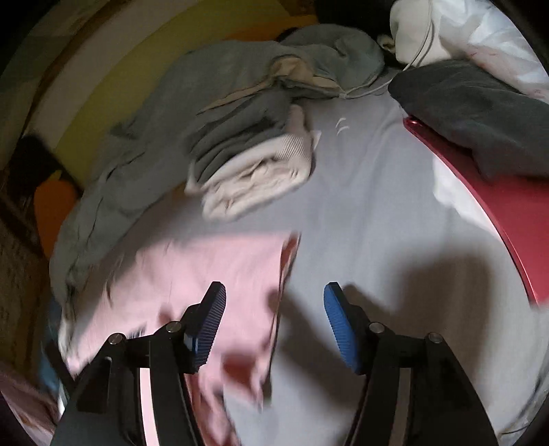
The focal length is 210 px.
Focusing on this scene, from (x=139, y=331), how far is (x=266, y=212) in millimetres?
242

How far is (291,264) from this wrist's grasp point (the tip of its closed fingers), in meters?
0.049

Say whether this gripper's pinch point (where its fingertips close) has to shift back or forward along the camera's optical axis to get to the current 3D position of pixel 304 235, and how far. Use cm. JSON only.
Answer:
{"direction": "forward", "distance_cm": 5.6}

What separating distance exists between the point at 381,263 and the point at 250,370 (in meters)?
0.127

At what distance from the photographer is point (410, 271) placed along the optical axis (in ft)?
0.382

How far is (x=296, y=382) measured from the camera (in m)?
0.120

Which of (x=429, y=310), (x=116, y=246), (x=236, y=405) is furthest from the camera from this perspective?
(x=116, y=246)

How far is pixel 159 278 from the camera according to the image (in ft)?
0.844

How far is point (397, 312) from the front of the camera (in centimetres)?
10.9

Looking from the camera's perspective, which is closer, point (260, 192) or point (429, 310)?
point (429, 310)

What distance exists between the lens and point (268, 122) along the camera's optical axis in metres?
0.209

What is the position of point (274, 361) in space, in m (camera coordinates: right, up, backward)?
(0.000, -0.096, -0.136)

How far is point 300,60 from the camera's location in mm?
284

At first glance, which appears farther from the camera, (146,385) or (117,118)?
(117,118)

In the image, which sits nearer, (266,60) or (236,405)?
(236,405)

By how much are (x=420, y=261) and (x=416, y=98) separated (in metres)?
0.184

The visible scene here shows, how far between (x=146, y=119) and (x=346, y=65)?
0.722 m

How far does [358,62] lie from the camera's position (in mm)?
282

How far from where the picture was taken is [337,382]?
0.349 ft

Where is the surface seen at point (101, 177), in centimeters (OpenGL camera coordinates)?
(-58.6, 18.6, -52.1)

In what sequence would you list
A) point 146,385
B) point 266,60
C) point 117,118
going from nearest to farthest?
point 146,385 < point 266,60 < point 117,118

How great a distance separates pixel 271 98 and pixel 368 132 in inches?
4.57

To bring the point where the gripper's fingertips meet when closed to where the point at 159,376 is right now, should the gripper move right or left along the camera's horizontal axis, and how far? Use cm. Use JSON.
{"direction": "left", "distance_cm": 3.8}

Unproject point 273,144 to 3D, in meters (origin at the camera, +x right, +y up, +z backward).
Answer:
(0.000, 0.092, -0.210)

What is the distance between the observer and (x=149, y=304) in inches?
9.67

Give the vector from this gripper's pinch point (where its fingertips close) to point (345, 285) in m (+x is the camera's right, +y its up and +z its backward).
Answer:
(0.049, -0.002, -0.011)

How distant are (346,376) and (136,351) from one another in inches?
4.72
